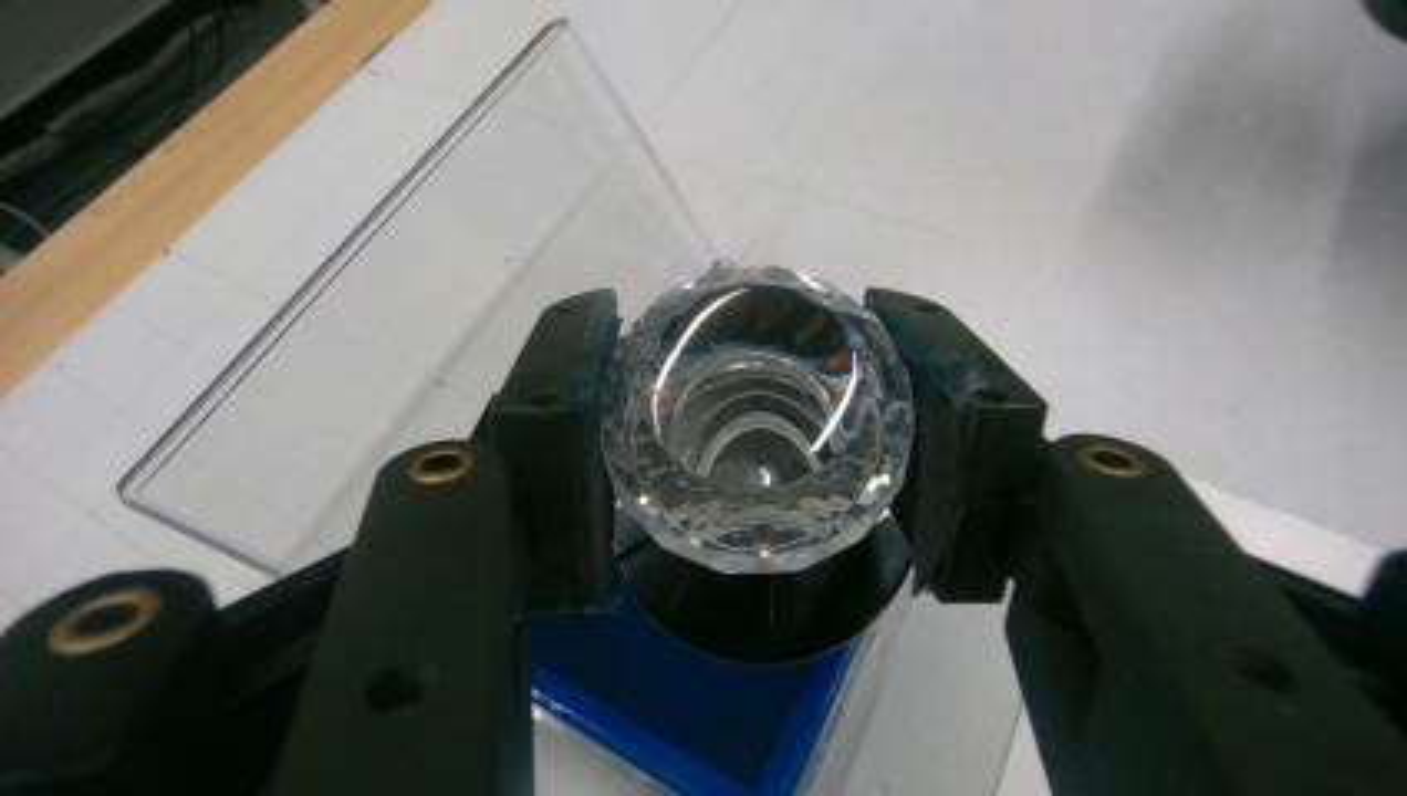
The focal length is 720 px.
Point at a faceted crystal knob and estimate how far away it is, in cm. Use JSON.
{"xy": [758, 406], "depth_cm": 10.0}
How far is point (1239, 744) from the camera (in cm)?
4.7
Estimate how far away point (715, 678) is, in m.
0.17
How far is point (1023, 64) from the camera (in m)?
0.27
